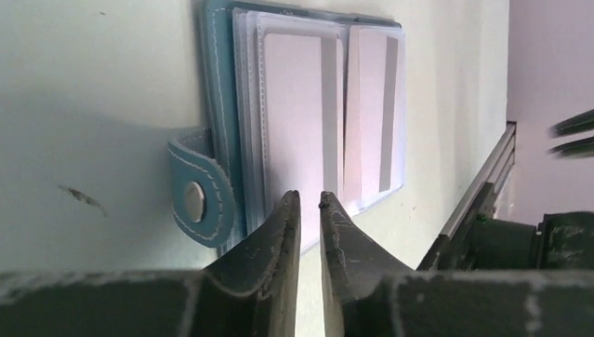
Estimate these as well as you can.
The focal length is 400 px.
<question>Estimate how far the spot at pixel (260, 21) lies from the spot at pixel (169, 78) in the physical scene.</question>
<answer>About 36 millimeters</answer>
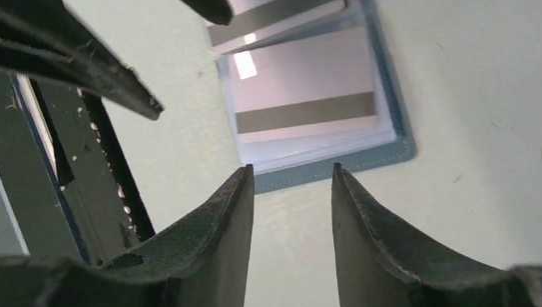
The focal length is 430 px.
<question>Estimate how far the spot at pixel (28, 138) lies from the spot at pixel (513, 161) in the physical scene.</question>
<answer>About 351 millimeters</answer>
